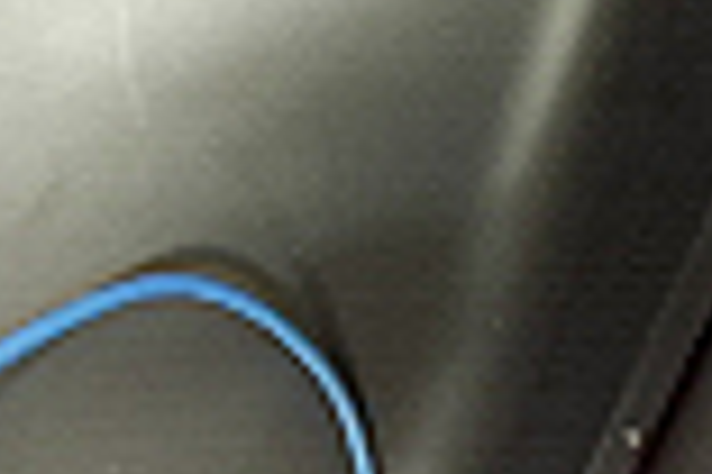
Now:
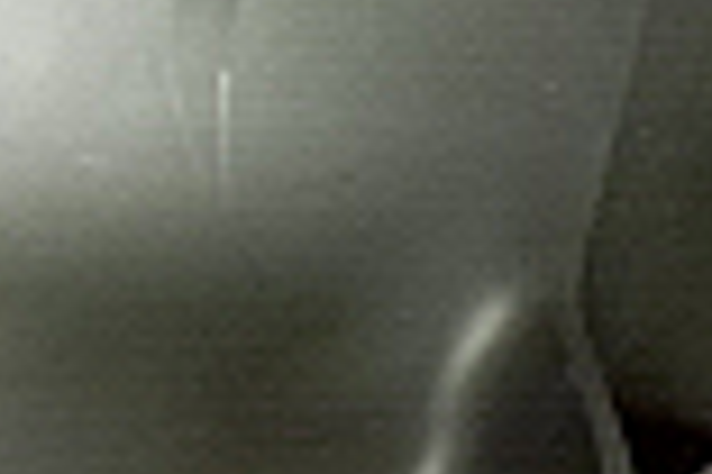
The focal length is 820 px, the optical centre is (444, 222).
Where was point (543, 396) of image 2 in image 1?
out of view
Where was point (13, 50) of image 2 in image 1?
out of view
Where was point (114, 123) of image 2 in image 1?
out of view
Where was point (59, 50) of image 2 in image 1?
out of view
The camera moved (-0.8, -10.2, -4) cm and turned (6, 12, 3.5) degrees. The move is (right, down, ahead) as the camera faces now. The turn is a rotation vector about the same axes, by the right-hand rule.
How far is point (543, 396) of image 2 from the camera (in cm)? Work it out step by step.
In image 1: out of view, so can't triangulate
Depth ≈ 22.3 cm
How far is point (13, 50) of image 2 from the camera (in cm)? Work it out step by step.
In image 1: out of view, so can't triangulate
Depth ≈ 17.6 cm
